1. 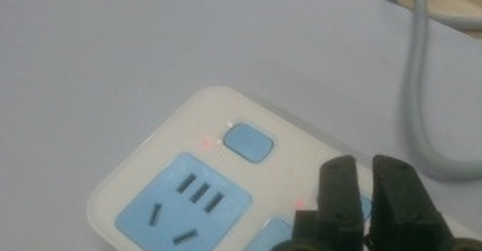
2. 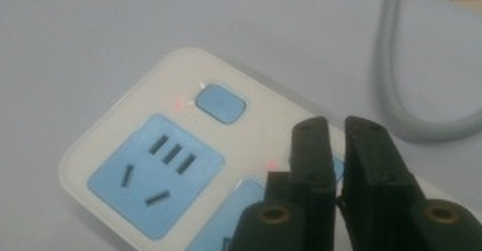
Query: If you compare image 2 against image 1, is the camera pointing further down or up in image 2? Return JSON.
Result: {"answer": "down"}
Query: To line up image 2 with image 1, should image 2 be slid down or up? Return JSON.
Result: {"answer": "down"}
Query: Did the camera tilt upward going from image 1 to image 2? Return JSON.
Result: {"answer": "no"}
